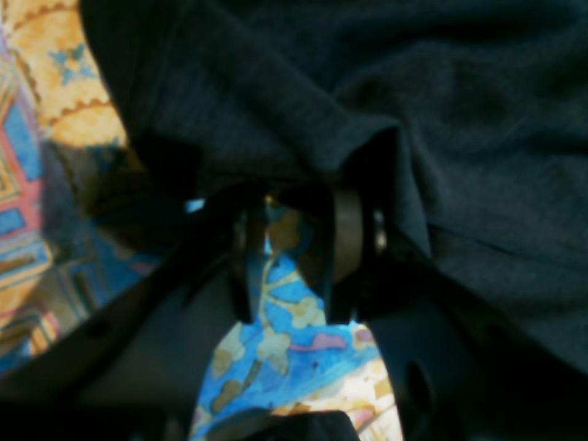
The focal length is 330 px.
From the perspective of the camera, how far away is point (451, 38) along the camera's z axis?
0.382 ft

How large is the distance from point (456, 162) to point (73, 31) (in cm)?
13.4

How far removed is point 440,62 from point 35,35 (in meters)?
0.13

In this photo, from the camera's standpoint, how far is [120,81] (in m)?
0.10

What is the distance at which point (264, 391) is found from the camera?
4.92 inches

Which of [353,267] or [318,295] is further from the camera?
[318,295]

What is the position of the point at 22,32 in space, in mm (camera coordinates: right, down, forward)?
(-82, -57, 102)

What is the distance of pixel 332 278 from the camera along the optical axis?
0.09m

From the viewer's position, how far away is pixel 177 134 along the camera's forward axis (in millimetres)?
102

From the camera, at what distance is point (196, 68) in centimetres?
10.1

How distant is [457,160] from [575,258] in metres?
0.06

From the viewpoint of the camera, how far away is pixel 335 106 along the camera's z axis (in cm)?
10.4

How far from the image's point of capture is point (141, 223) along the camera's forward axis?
0.11m

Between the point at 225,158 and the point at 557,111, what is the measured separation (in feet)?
0.41

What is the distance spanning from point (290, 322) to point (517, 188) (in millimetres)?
102

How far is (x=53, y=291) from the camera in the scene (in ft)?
0.36

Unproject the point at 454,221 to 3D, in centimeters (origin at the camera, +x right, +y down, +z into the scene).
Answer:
(5.8, 0.0, 11.8)

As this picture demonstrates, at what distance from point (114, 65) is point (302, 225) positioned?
7.7cm

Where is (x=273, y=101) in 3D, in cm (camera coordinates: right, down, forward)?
(-0.6, -3.6, 10.2)

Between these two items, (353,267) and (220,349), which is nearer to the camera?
(353,267)
